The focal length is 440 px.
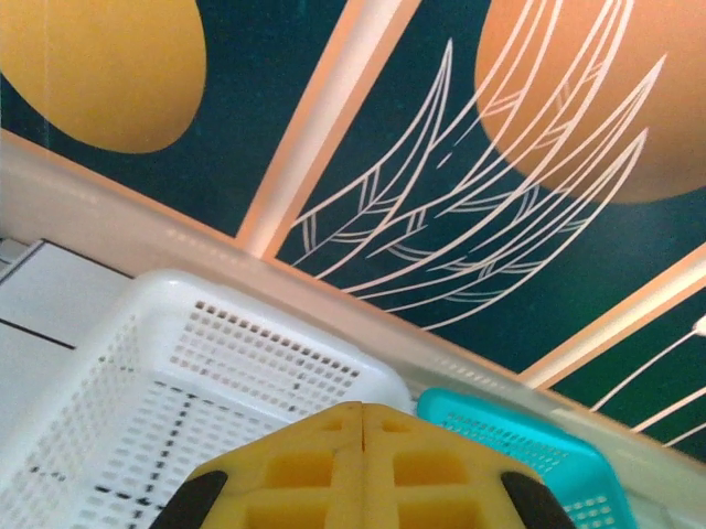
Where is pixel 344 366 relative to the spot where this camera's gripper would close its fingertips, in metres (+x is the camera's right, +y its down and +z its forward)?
(-0.007, 0.059, 0.316)

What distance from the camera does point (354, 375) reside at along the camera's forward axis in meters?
0.414

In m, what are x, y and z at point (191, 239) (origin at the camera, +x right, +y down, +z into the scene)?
(-0.157, -0.027, 0.427)

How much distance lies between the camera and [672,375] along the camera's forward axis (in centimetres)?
47.2

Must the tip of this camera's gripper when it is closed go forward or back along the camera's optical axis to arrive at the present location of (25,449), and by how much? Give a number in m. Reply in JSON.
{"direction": "forward", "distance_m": 0.150}

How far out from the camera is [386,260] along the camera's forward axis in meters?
0.419

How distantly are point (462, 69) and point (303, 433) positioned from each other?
0.295 meters

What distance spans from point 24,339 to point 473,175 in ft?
1.337

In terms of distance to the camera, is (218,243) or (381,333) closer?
(218,243)

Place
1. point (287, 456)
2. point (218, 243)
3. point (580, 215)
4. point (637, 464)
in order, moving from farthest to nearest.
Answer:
point (637, 464) > point (218, 243) > point (580, 215) > point (287, 456)

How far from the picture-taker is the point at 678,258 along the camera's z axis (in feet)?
1.244

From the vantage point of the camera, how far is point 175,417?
0.390 metres

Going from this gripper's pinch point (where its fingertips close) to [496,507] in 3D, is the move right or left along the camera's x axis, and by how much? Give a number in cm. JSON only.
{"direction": "right", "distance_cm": 1.8}

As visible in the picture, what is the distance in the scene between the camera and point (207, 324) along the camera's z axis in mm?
390

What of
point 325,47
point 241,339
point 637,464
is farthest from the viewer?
point 637,464

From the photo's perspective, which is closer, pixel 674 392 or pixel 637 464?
pixel 674 392

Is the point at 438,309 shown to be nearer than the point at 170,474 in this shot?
No

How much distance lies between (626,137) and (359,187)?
0.675 feet

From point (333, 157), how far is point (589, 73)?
193 mm

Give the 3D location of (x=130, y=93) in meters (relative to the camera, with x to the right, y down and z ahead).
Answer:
(-0.174, -0.138, 0.342)

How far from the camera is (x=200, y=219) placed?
0.413m

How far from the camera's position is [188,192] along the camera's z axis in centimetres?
39.5

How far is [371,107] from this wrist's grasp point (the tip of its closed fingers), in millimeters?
281

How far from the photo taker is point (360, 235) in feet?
1.323

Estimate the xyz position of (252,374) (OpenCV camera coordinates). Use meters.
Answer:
(-0.094, 0.102, 0.416)

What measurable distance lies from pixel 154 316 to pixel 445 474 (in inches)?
13.63

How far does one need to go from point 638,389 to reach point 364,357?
32.9cm
